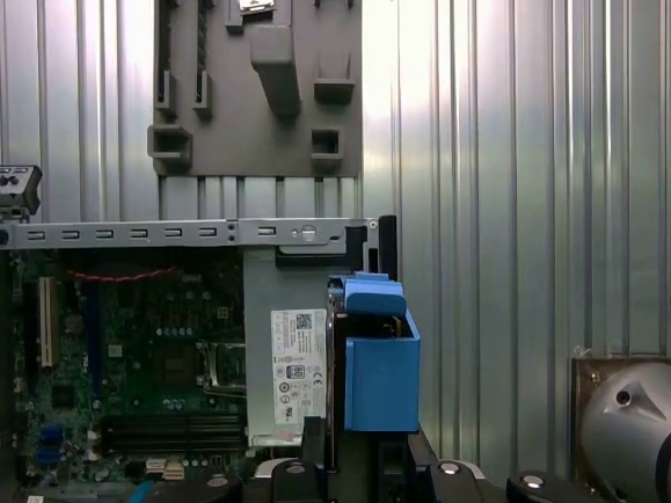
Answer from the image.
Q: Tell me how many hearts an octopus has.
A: Three
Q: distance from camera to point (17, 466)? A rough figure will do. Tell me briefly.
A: About 44 cm.
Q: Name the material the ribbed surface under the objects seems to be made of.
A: Metal, probably aluminium
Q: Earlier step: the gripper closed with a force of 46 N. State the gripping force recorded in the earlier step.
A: 46 N
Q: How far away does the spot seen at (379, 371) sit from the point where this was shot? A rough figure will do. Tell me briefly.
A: Estimated at 12 cm.
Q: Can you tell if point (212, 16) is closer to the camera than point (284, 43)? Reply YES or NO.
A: NO.
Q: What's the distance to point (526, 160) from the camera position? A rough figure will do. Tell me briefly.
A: 47 cm.
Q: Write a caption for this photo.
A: A robot's gripper reaches over an open computer beside a grey fixture on a ribbed metal surface.
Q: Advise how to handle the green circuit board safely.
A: Hold it by the edges and avoid static
